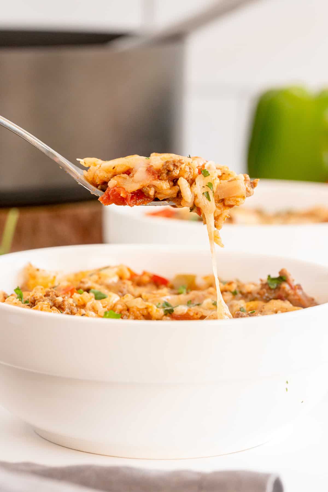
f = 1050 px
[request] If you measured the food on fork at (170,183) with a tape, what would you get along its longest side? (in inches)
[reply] 2.7
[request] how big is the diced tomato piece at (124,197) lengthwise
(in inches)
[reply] 0.8
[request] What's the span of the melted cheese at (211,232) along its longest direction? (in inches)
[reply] 2.3
